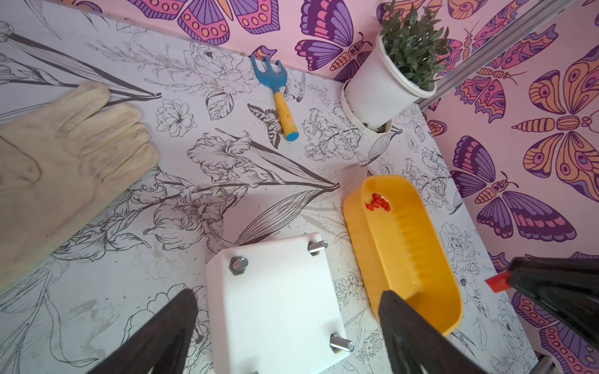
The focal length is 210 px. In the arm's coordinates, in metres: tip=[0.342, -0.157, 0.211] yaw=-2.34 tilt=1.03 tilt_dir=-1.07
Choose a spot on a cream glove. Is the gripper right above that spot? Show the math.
Cream glove: at (65, 161)
Where the gripper would land: (238, 302)
Gap right in the image ≈ -0.187 m
Gap up in the image ≈ 0.131 m
Image right, in the arm's axes = (cos(yaw), sin(yaw)) = (cos(-2.34), sin(-2.34)) = (-0.696, -0.718)
Image up, in the arm's axes = (-sin(yaw), cos(yaw)) = (0.718, -0.696)
Move = gap right × image right + gap up × image up = -0.187 × (-0.696, -0.718) + 0.131 × (0.718, -0.696) = (0.224, 0.043) m
New position = tip + move = (0.342, -0.157) + (0.224, 0.043) = (0.566, -0.114) m
Distance to move = √(0.224² + 0.043²) = 0.228 m
Lined up (within 0.02 m)? 0.228 ≥ 0.02, so no
